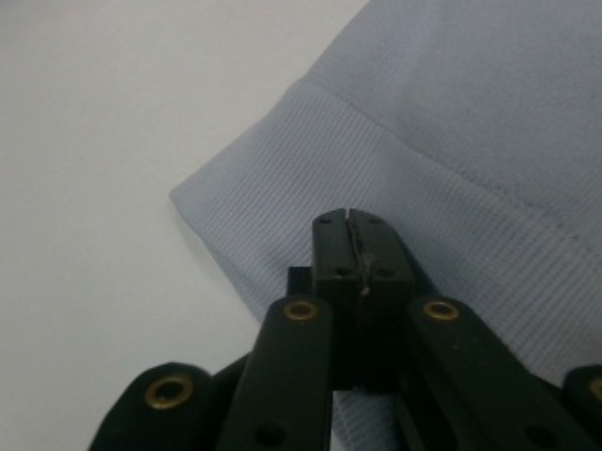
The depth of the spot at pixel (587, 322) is 8 centimetres.
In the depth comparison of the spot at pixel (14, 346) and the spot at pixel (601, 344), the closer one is the spot at pixel (601, 344).
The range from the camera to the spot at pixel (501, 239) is 9 centimetres.
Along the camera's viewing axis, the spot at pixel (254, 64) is 17 centimetres out.
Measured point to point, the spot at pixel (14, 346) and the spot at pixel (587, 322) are 16 centimetres apart.
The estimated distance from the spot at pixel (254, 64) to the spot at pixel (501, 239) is 12 centimetres.
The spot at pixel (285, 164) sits 12 centimetres from the camera.
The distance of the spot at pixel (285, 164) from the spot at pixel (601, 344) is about 9 centimetres.
